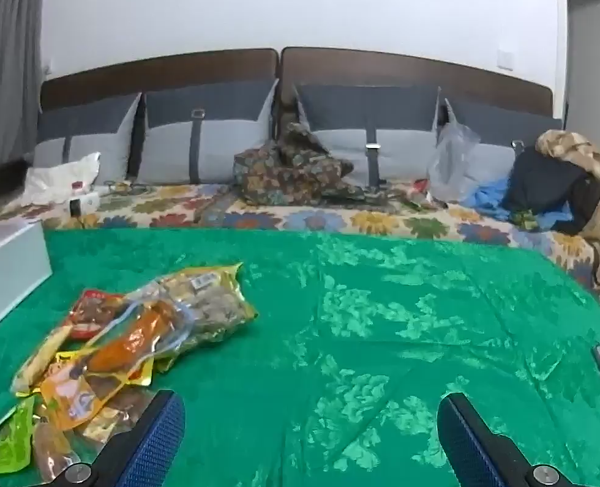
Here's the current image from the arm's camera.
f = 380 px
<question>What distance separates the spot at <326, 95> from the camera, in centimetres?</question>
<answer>Around 141.2 centimetres.</answer>
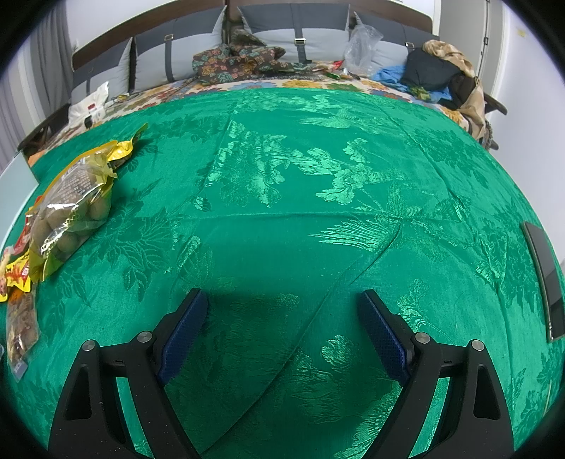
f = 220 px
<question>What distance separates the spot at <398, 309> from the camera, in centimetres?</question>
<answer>Around 10.9 centimetres.</answer>
